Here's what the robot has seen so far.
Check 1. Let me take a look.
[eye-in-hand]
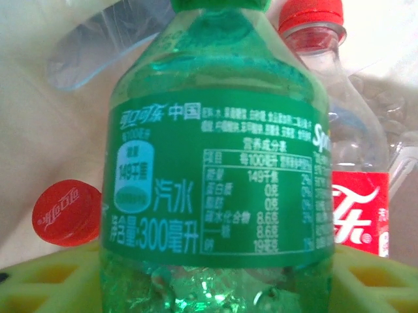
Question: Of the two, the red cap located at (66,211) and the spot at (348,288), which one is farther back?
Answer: red cap located at (66,211)

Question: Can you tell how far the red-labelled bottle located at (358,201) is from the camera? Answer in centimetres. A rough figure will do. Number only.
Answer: 9

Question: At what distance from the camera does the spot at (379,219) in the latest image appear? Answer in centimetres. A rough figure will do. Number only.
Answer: 9

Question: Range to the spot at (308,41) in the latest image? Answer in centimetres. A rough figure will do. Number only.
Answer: 12

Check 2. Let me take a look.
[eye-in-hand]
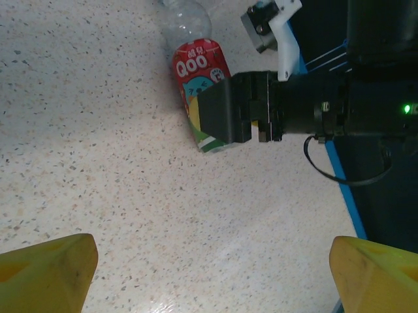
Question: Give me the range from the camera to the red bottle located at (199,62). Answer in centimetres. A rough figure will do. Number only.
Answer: 27

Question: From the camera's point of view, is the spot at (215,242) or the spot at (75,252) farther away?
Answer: spot at (215,242)

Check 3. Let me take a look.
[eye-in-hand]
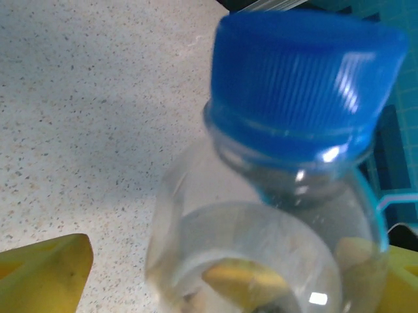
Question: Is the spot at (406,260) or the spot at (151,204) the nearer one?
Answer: spot at (406,260)

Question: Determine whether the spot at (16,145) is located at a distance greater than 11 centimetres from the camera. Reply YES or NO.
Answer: YES

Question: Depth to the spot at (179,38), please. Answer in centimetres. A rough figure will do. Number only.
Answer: 44

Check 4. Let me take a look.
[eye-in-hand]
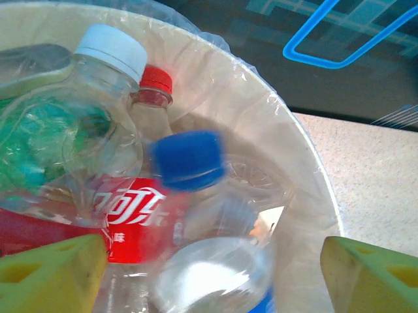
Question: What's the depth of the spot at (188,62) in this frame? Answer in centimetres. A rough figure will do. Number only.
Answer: 17

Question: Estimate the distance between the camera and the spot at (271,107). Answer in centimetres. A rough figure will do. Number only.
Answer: 17

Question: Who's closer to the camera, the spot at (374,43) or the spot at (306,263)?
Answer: spot at (306,263)

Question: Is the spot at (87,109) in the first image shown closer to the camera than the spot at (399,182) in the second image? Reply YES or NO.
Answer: YES

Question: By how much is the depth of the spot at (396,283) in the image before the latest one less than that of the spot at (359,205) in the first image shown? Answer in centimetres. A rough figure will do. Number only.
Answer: 3

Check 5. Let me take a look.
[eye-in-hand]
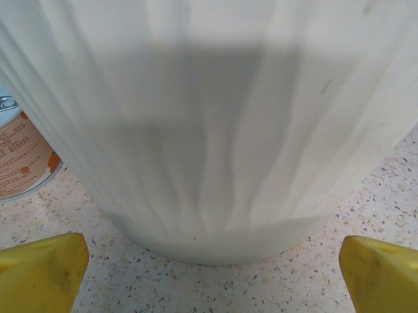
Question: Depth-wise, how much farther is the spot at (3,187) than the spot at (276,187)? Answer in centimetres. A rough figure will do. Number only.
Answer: 10

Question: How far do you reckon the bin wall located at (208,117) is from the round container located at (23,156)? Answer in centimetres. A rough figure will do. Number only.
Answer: 18

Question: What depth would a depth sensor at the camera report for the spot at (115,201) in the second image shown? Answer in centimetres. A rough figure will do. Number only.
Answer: 23

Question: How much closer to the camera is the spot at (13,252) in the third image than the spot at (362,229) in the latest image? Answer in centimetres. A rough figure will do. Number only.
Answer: 11

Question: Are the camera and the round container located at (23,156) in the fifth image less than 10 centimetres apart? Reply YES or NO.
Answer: NO

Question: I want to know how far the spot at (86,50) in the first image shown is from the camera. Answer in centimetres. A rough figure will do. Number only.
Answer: 11

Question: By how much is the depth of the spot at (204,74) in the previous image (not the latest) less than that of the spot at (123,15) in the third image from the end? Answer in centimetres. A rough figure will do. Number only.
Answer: 17

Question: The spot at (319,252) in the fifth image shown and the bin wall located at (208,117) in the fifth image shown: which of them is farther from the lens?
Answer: spot at (319,252) in the fifth image shown

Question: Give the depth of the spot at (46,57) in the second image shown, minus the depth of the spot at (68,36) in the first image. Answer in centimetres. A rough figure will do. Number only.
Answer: 12

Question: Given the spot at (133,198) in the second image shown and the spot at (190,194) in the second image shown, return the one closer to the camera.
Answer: spot at (133,198) in the second image shown

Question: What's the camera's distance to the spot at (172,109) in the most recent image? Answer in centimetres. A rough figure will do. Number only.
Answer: 6

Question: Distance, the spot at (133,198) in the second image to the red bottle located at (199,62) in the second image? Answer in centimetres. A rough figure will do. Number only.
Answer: 16

